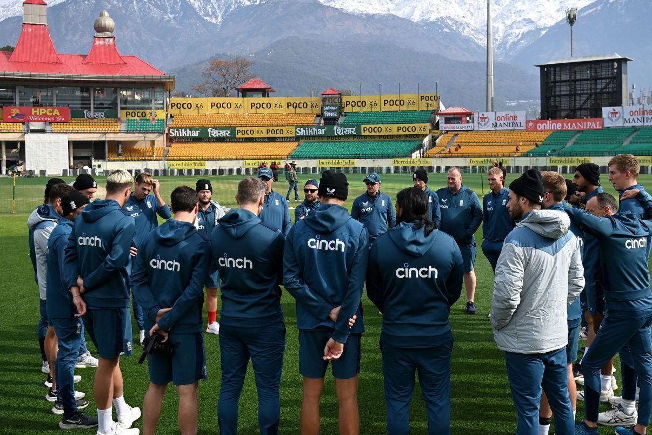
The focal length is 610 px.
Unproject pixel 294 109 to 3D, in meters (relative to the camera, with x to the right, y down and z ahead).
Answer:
(-3.89, -13.51, 75.54)

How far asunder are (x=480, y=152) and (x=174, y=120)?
35389 mm

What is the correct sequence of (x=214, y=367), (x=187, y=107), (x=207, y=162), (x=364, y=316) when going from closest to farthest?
(x=214, y=367) → (x=364, y=316) → (x=207, y=162) → (x=187, y=107)

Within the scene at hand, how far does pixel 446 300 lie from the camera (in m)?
4.49

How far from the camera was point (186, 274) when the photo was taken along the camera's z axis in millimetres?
4959

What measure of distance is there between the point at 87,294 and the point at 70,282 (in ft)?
0.73

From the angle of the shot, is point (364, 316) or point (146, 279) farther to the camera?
point (364, 316)

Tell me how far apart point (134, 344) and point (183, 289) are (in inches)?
166

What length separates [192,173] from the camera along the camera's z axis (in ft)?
193

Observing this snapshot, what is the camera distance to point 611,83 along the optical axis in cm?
5668

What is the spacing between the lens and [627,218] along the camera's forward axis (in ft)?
16.7

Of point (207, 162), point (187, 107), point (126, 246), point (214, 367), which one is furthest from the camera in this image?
point (187, 107)

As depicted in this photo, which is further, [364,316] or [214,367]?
[364,316]

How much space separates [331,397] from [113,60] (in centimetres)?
6714

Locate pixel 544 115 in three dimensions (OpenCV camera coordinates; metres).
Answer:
(22.36, -10.41, 60.80)

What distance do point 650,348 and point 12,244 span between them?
16.1 metres

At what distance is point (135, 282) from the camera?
542cm

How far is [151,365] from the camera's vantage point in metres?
5.06

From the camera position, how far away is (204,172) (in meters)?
59.5

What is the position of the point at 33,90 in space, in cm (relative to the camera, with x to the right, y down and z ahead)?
(-3022, -1319, 6423)

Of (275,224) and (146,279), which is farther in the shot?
(275,224)

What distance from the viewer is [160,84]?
66.8 m

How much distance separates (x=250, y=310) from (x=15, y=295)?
819cm
